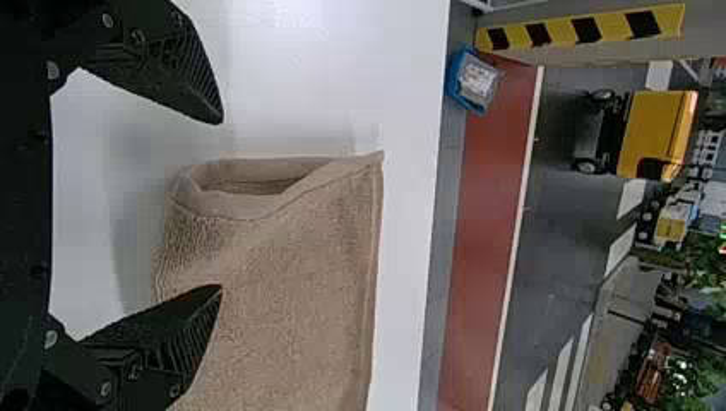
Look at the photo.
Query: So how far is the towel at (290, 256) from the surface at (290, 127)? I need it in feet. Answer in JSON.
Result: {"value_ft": 0.3}
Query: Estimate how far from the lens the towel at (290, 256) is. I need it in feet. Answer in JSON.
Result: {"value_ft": 0.9}
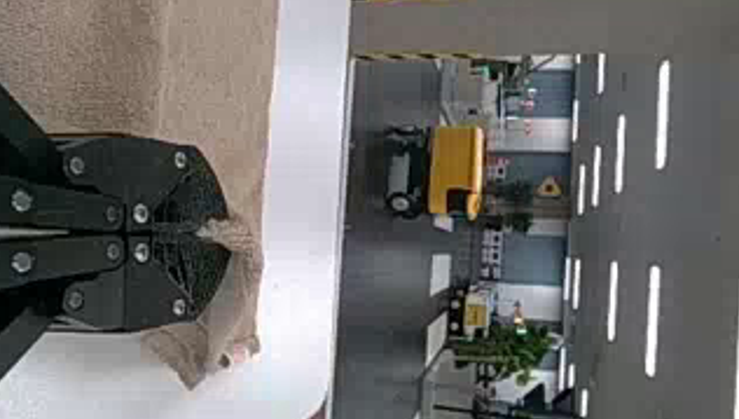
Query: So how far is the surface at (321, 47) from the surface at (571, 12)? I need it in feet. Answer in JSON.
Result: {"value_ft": 6.6}
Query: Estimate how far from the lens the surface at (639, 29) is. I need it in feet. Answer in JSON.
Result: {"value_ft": 7.6}
